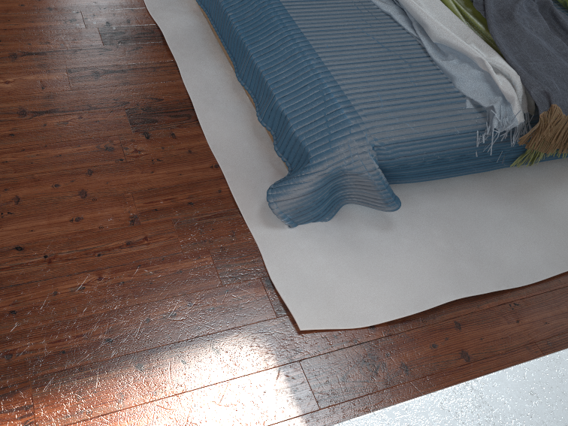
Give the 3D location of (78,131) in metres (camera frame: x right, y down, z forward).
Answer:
(-0.71, -0.28, 2.23)

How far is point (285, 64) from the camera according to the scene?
232cm

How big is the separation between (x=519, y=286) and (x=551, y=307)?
0.11 meters

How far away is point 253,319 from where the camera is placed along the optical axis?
6.26ft

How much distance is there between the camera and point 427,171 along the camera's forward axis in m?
2.28

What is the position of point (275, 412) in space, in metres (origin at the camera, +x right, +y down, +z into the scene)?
(-0.02, 0.48, 1.75)

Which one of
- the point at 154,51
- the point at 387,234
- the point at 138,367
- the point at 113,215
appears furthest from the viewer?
the point at 154,51

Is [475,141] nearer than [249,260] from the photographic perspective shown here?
No

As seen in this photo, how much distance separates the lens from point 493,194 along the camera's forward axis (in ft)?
8.02

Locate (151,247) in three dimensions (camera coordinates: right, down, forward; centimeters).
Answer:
(-39, 10, 199)

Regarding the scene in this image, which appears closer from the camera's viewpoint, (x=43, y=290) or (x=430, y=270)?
(x=43, y=290)

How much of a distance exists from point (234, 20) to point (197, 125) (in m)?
0.48

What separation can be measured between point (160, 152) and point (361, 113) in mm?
700

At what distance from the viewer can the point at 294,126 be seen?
2.17 metres

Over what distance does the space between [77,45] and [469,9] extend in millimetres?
1622

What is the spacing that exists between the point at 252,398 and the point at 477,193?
1154 millimetres

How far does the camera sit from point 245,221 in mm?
2127

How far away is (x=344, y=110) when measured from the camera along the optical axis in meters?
2.14

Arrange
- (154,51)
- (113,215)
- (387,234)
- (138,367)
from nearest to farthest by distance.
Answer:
(138,367) < (113,215) < (387,234) < (154,51)

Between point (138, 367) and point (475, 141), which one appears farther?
point (475, 141)

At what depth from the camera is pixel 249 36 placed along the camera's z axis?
8.02 feet

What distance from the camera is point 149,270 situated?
194 cm

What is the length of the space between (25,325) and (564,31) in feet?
7.19
